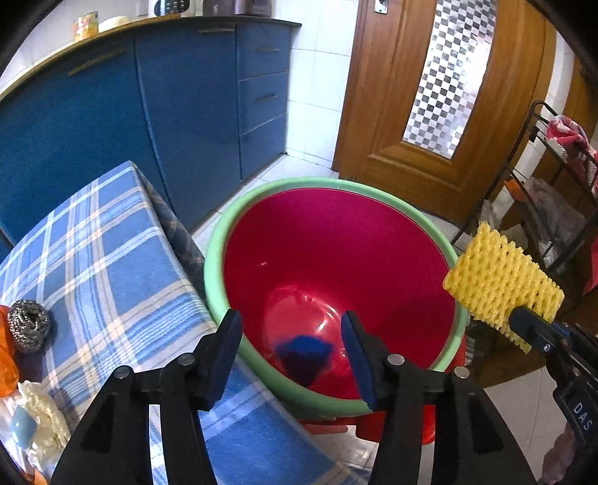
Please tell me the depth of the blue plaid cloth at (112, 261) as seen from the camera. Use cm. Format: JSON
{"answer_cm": 14.9}
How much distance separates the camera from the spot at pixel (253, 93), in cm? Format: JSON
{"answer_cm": 75.2}
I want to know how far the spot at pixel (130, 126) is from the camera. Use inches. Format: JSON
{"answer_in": 15.8}
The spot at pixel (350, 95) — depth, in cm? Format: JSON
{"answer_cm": 78.1}
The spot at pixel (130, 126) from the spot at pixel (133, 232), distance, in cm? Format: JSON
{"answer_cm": 46.5}
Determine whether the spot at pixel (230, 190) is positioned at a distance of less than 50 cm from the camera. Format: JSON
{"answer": false}
